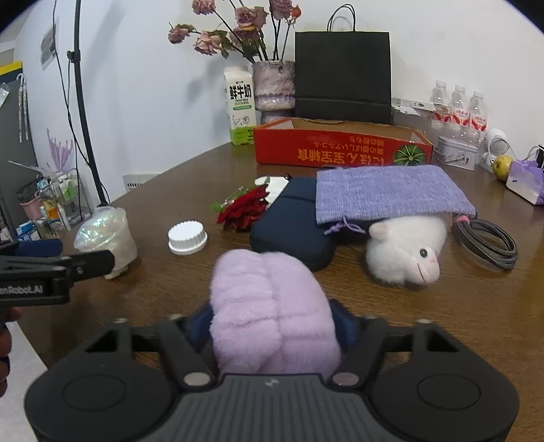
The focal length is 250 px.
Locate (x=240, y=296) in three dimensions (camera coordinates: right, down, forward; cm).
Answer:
(-1.3, 2.1, 10.3)

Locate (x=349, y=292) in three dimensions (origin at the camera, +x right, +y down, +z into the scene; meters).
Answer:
(0.058, 0.036, 0.182)

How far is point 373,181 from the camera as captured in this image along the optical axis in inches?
8.62

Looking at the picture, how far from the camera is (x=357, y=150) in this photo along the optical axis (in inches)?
15.32

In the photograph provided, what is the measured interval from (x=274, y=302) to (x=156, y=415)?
0.068m

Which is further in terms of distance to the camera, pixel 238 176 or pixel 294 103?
pixel 294 103

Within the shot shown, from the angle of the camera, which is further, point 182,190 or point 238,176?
point 238,176

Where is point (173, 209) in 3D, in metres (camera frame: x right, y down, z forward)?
(-0.137, -0.048, 0.328)

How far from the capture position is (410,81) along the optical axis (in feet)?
1.723

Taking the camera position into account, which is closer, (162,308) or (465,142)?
(162,308)

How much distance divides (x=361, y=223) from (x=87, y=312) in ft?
0.812

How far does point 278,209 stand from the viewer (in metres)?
0.233

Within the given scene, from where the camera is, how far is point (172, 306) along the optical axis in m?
0.179

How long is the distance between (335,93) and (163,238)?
0.549 meters

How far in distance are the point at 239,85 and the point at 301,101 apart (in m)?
0.171

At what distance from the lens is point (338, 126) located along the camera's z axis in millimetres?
575

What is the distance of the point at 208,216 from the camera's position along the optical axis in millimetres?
301

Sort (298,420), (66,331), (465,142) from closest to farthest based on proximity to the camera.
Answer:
(298,420)
(66,331)
(465,142)

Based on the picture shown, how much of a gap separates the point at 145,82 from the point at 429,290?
1.177 metres

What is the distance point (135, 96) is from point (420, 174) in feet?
3.813

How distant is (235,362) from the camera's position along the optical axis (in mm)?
86

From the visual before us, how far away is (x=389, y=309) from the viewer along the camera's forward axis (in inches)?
6.48

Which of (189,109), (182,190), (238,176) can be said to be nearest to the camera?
(182,190)
